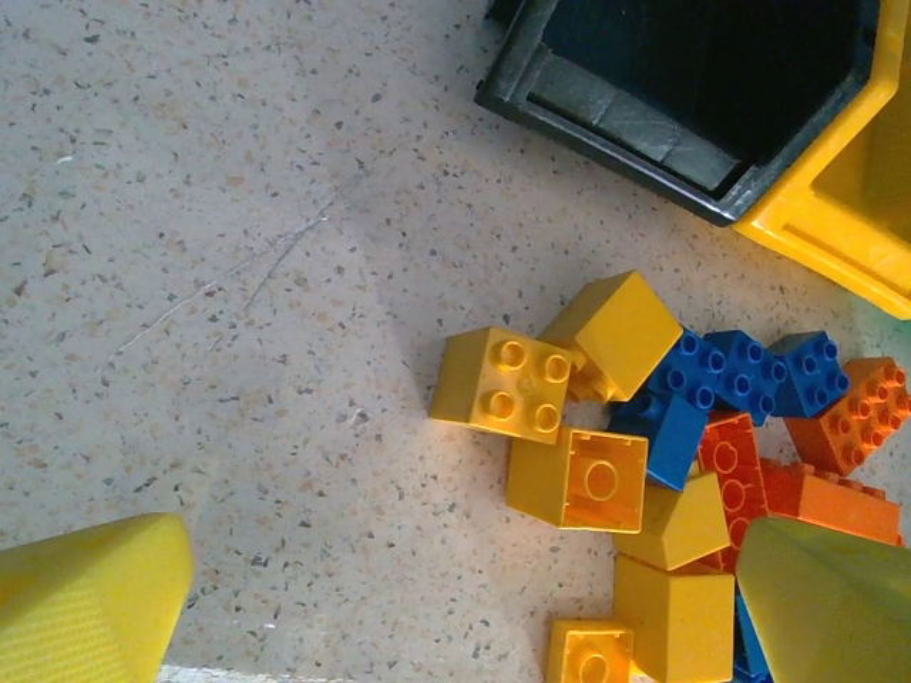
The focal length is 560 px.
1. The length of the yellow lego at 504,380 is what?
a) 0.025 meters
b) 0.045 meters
b
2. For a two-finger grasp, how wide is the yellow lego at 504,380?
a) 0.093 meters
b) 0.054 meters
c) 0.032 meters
c
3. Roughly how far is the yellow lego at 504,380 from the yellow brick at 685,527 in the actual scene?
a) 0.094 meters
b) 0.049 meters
a
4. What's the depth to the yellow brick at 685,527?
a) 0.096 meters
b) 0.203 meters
b
